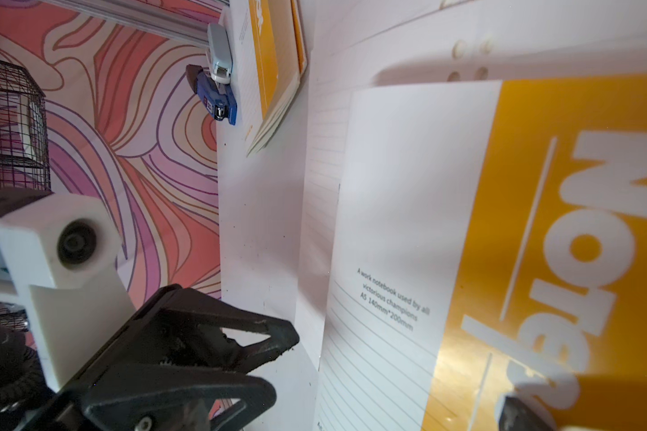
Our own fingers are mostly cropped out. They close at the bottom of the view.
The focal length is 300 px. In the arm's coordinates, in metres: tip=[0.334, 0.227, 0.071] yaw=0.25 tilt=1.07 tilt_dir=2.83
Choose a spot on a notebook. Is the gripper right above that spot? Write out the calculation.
Notebook: pixel (566, 255)
Where the gripper would land: (463, 380)
Offset right in the image ≈ 0.039 m
Offset up in the image ≈ 0.048 m
Image right, in the arm's axes = (cos(yaw), sin(yaw)) = (cos(0.25), sin(0.25)) = (0.969, 0.247)
Image up, in the arm's axes = (-sin(yaw), cos(yaw)) = (-0.247, 0.969)
Move = offset right × image right + offset up × image up = 0.039 × (0.969, 0.247) + 0.048 × (-0.247, 0.969) = (0.026, 0.056) m
New position = tip + move = (0.334, 0.227) + (0.026, 0.056) = (0.360, 0.283) m
Length of the move = √(0.026² + 0.056²) = 0.062 m
Lined up (within 0.02 m)? 0.062 ≥ 0.02, so no
